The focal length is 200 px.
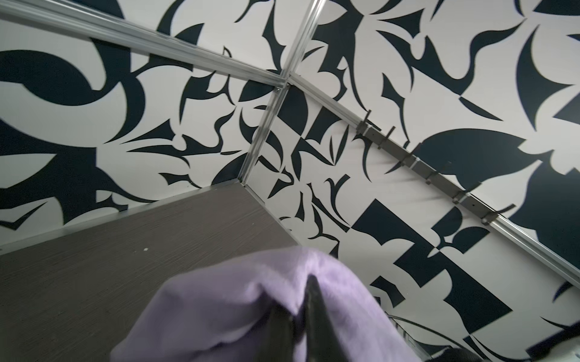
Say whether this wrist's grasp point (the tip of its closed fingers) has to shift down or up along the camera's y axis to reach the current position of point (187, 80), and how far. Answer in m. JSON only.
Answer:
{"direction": "up", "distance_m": 0.258}

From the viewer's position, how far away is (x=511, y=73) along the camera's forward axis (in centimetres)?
45.8

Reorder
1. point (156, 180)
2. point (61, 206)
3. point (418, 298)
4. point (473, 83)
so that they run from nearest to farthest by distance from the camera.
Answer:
1. point (61, 206)
2. point (473, 83)
3. point (156, 180)
4. point (418, 298)

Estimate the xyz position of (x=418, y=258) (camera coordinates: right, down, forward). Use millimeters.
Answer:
(369, 243, 615)

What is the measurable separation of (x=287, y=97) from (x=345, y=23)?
0.907ft

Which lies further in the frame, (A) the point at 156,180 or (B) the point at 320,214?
(B) the point at 320,214

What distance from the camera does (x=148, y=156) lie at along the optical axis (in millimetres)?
519

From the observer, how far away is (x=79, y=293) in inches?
14.73

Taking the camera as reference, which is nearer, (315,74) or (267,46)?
(267,46)

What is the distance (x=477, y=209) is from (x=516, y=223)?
0.095m

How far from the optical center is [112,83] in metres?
0.377

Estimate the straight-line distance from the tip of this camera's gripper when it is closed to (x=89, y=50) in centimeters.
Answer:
47.4

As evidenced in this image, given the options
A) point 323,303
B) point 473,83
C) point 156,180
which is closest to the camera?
point 323,303

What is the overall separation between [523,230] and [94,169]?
3.273ft

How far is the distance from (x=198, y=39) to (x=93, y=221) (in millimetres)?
472

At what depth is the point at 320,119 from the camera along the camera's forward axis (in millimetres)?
697

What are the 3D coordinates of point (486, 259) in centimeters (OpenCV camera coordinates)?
(50.0, 21.4, 53.4)

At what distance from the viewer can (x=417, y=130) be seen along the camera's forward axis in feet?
1.846

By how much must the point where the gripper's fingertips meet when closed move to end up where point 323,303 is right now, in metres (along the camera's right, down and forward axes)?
(0.011, -0.005, -0.018)

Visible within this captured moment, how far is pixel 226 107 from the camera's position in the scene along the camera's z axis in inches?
24.42

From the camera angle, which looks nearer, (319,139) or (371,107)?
(371,107)

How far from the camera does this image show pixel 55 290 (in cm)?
36.2

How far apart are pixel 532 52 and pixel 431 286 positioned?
599mm

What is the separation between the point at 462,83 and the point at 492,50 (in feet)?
0.259

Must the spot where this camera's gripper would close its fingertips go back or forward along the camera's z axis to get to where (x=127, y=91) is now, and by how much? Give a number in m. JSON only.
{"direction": "forward", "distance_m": 0.308}

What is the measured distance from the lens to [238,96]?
63.2 centimetres

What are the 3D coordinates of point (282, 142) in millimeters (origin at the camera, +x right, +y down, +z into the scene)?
(-56, -112, 789)
